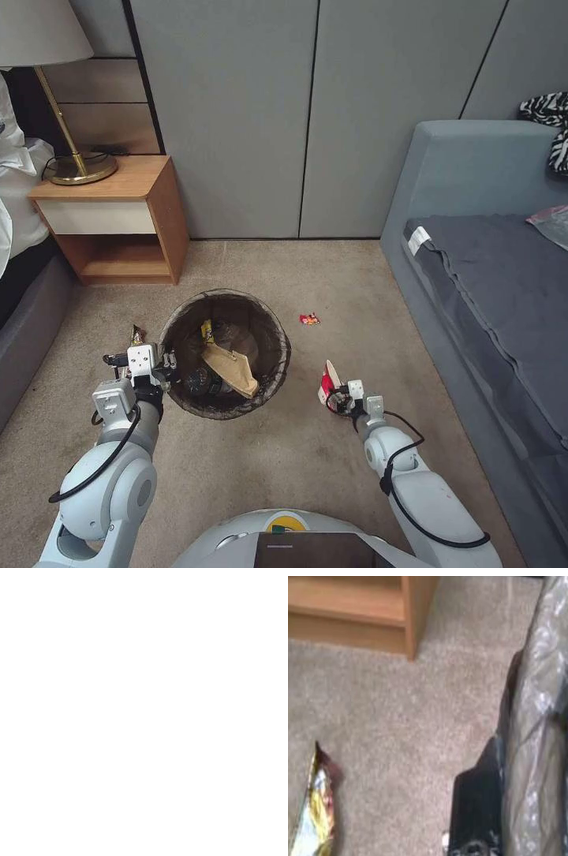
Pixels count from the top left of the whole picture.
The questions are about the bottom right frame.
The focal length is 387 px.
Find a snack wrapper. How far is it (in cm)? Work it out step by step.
Location: (304, 831)
Edge pixels: (293, 836), (333, 848)
Apparent size = √((333 − 293)² + (848 − 836)²) = 42 px
Real size ≈ 6.0 cm
Depth = focal length × real size / apparent size = 387 × 6.0 / 42 = 55.3 cm
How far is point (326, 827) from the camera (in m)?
0.558
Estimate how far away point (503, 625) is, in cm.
88.2
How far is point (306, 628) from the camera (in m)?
0.803
